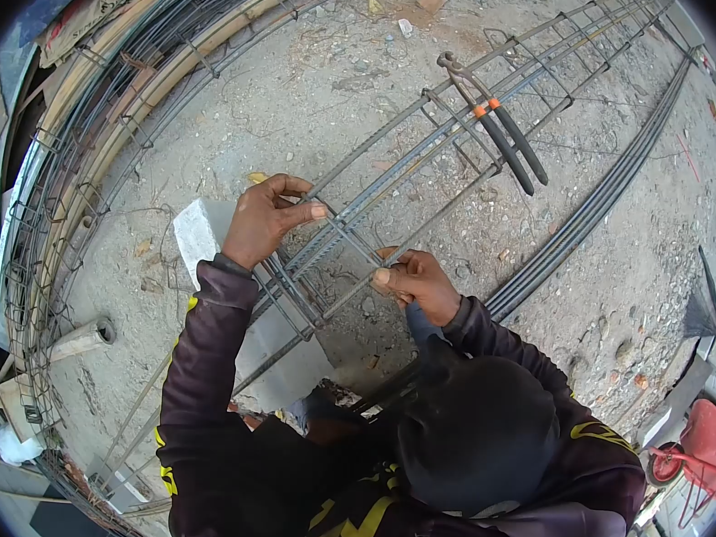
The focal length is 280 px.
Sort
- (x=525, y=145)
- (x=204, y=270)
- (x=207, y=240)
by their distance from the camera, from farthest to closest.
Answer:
(x=207, y=240) → (x=525, y=145) → (x=204, y=270)

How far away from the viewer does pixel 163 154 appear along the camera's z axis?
1.762 ft

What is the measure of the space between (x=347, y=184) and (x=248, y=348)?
0.350 metres

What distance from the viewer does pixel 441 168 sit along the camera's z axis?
0.520 meters

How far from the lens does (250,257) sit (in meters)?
0.285

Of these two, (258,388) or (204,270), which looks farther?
(258,388)

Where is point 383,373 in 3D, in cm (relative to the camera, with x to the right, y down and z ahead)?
(5.5, 22.8, 57.9)

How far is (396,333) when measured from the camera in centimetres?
56.6

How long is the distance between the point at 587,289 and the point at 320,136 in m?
0.714

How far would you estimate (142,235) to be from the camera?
22.27 inches

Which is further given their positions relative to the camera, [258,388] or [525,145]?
[258,388]

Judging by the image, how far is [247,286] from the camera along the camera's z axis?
0.925ft

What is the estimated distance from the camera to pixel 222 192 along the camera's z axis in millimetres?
541

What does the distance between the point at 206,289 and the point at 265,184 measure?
136 millimetres

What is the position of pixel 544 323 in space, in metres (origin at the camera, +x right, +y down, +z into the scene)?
(0.435, 0.124, 0.540)

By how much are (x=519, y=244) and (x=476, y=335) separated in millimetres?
305

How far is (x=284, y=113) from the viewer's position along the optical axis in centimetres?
52.0

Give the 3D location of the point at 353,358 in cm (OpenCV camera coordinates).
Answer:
(-0.9, 19.3, 57.9)

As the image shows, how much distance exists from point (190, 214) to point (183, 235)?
0.034m

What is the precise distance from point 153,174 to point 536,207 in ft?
3.006

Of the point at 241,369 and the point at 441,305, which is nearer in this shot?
the point at 441,305

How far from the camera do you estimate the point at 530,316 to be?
54.1 cm

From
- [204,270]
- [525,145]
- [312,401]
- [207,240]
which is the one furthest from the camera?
[312,401]
